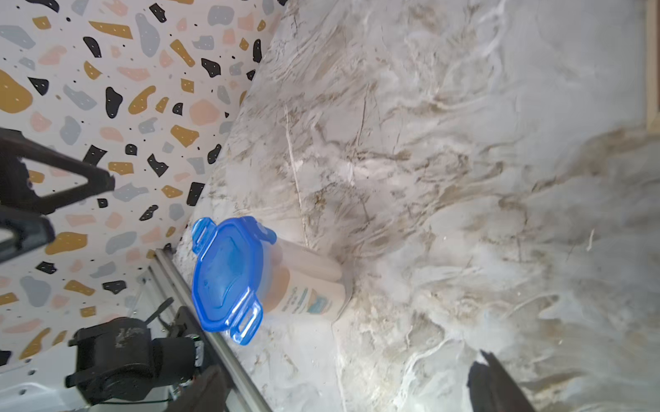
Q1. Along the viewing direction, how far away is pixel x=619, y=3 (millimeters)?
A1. 238 millimeters

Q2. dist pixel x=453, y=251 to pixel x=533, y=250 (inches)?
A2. 2.5 inches

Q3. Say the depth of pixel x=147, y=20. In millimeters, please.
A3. 564 millimeters

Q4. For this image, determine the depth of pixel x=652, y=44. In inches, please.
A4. 7.9 inches

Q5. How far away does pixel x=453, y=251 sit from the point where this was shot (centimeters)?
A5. 26.2 centimeters

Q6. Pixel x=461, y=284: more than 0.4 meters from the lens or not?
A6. No

